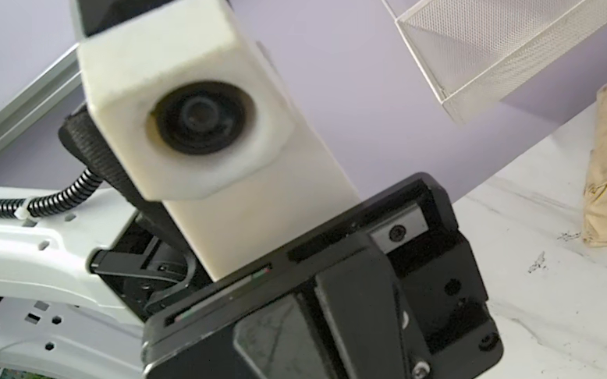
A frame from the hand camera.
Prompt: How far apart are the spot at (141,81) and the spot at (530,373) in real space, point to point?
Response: roughly 45.7 cm

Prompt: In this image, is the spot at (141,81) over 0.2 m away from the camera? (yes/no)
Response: no

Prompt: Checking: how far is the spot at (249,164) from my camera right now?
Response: roughly 13.7 cm

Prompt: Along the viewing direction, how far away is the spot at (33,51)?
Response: roughly 65.9 cm

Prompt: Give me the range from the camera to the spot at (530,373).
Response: roughly 45.6 cm

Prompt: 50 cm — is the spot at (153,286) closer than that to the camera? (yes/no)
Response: yes

